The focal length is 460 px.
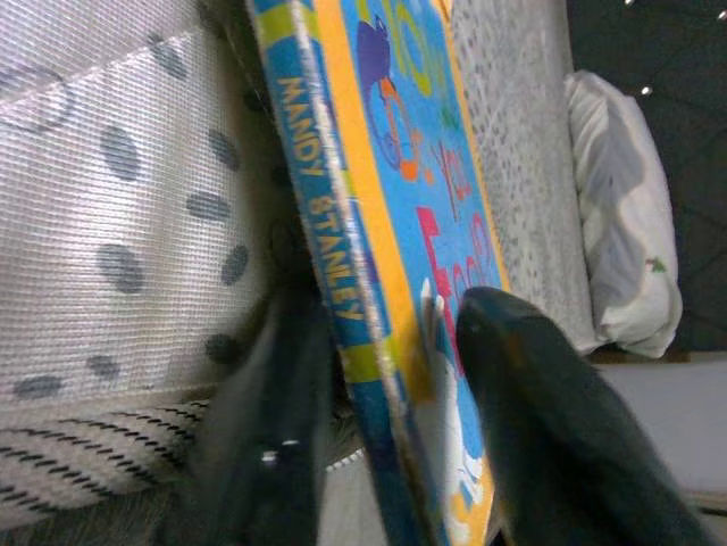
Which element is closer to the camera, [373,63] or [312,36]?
[312,36]

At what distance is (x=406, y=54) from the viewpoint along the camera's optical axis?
0.14 meters

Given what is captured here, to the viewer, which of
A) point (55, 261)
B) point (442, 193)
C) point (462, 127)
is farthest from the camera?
point (462, 127)

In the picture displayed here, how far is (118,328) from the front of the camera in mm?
67

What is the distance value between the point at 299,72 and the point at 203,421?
0.05 metres

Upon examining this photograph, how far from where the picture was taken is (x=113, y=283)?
0.221 feet

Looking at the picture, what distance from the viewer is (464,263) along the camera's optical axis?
15.5 centimetres

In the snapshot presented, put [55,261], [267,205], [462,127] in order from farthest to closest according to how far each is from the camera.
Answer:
1. [462,127]
2. [267,205]
3. [55,261]

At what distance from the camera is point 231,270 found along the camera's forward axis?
0.09m

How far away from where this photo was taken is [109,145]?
6.8 centimetres

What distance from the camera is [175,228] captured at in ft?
0.25

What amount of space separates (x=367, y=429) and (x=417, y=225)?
5.9 cm

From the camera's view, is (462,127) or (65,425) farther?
(462,127)

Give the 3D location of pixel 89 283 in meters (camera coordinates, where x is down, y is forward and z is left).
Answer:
(0.001, 0.065, 0.040)

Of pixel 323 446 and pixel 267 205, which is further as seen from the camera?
pixel 267 205

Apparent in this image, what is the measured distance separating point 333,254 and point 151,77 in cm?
4.2

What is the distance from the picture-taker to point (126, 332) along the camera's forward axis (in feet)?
0.22

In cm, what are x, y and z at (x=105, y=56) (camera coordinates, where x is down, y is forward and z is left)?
(-3.3, 6.9, 4.0)

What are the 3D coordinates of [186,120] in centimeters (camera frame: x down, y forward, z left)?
(-2.7, 8.0, 3.2)

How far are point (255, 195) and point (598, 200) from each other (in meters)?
0.97

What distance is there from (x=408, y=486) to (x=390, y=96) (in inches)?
3.65

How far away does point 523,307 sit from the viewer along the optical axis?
0.08 m
